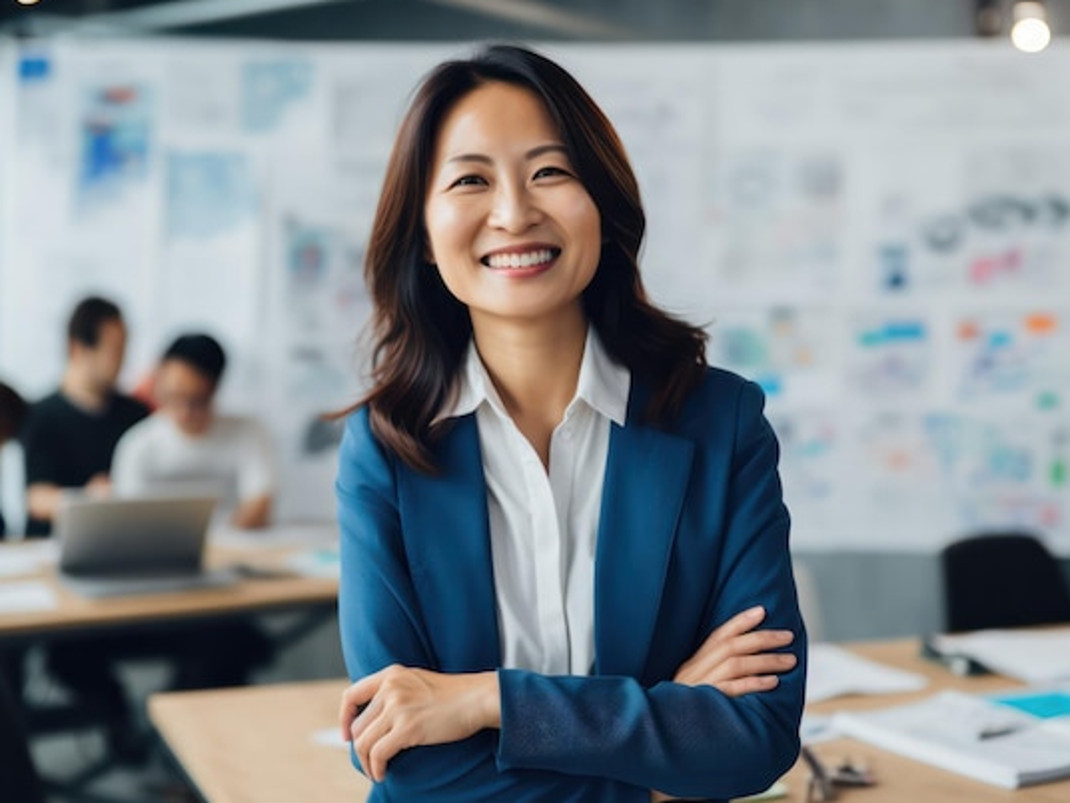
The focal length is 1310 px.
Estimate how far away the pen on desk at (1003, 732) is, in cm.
197.8
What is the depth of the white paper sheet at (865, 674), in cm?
237.1
